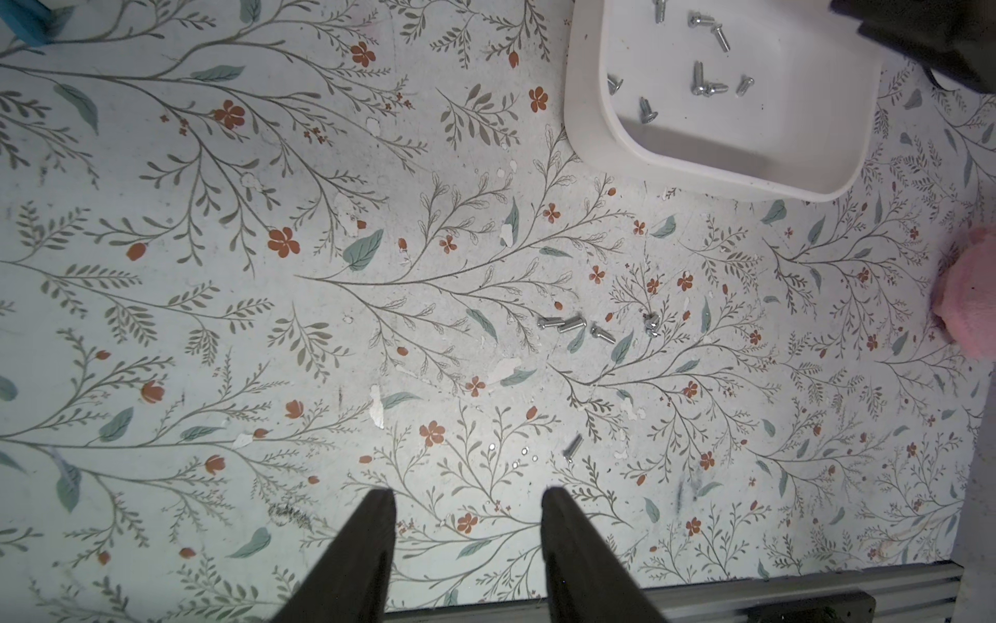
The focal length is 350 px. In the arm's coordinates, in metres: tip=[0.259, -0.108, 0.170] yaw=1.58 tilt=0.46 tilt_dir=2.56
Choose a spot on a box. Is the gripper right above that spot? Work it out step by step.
Box: pixel (700, 168)
Going straight down, the gripper lands at: (413, 364)
Error right in the image ≈ 0.176 m
Error up in the image ≈ 0.123 m
Image right, in the arm's axes = (cos(yaw), sin(yaw)) = (cos(1.58), sin(1.58)) = (-0.009, 1.000)
Image up, in the arm's axes = (-sin(yaw), cos(yaw)) = (-1.000, -0.009)
Move = error right × image right + error up × image up = 0.176 × (-0.009, 1.000) + 0.123 × (-1.000, -0.009) = (-0.125, 0.175) m
Target = tip + move = (0.259, -0.108) + (-0.125, 0.175) = (0.134, 0.067) m
Length of the move = √((-0.125)² + 0.175²) = 0.215 m
Lined up (within 0.02 m)? 0.215 ≥ 0.02, so no
